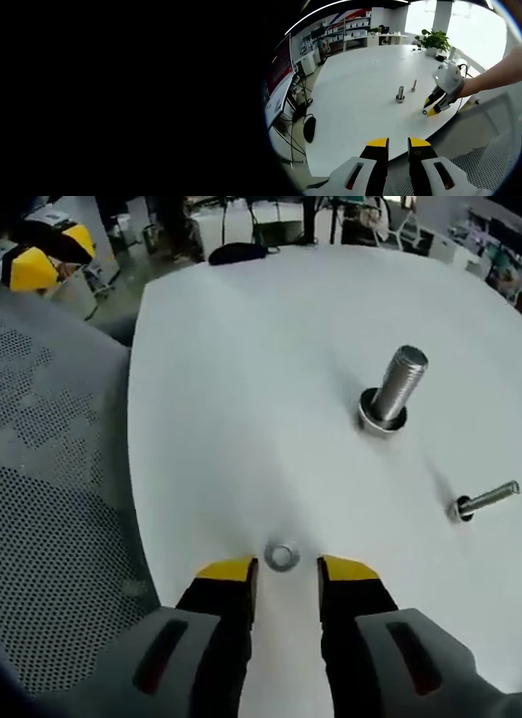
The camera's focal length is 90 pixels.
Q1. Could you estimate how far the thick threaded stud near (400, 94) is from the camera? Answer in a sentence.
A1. The thick threaded stud near (400, 94) has a depth from the camera of 12.8 inches.

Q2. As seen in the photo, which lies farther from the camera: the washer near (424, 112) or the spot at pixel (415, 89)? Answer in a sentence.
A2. Of the washer near (424, 112) and the spot at pixel (415, 89), the camera is farther from the spot at pixel (415, 89).

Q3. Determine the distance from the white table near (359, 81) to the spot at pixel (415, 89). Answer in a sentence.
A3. Going straight from the white table near (359, 81) to the spot at pixel (415, 89) covers 11.6 inches.

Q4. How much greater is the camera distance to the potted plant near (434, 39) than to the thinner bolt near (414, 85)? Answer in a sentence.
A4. From the camera, the potted plant near (434, 39) is more distant than the thinner bolt near (414, 85) by 12.9 inches.

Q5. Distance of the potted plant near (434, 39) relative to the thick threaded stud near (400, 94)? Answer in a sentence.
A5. In the real scene, the thick threaded stud near (400, 94) and the potted plant near (434, 39) are separated by 33.2 inches, point to point.

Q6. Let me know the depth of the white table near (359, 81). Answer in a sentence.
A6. The camera sees the white table near (359, 81) at a depth of 16.6 inches.

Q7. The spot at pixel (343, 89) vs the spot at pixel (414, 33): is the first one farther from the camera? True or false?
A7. false

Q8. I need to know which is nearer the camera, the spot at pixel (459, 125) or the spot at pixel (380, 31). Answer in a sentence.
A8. Between the spot at pixel (459, 125) and the spot at pixel (380, 31), the one that comes first in depth is the spot at pixel (459, 125).

